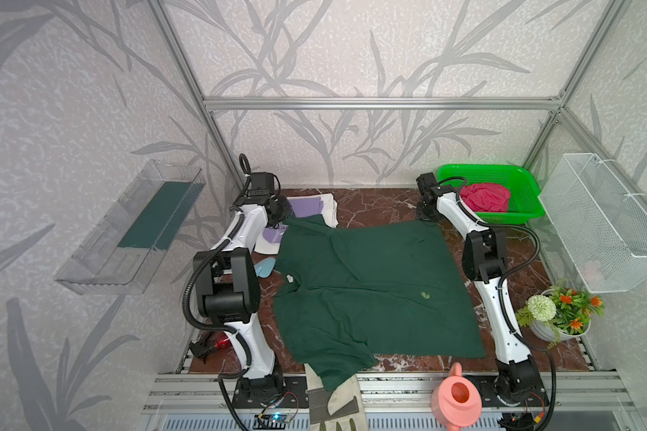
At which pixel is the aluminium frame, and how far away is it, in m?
(574, 393), 0.766 m
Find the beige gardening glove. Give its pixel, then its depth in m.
(338, 417), 0.711 m
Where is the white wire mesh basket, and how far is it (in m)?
(626, 252), 0.612 m
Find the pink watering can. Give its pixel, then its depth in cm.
(456, 402), 63.5 cm
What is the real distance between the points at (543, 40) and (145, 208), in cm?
120.3
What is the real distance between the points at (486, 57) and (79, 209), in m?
1.10
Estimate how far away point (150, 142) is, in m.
0.77
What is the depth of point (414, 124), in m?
1.07
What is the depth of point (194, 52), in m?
0.86
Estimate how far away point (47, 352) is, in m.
0.52
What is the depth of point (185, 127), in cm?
91.8
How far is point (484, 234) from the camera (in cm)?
71.7
